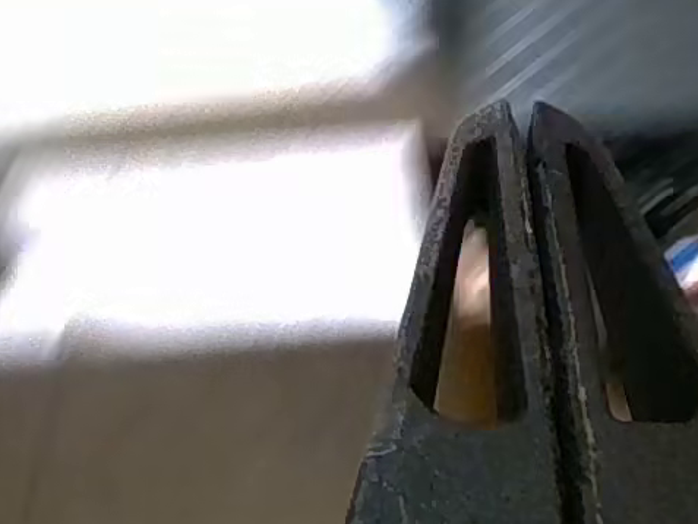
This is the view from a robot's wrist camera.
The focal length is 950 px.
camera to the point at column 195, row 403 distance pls 1352 millimeters
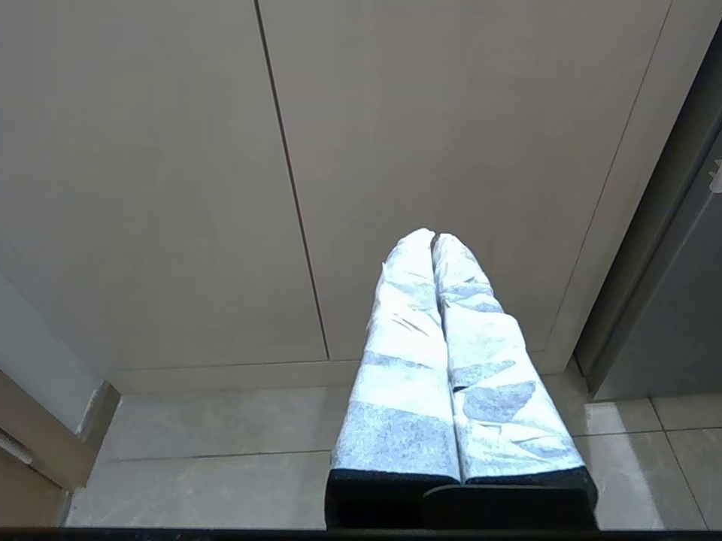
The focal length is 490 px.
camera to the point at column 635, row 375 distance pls 1018 millimeters
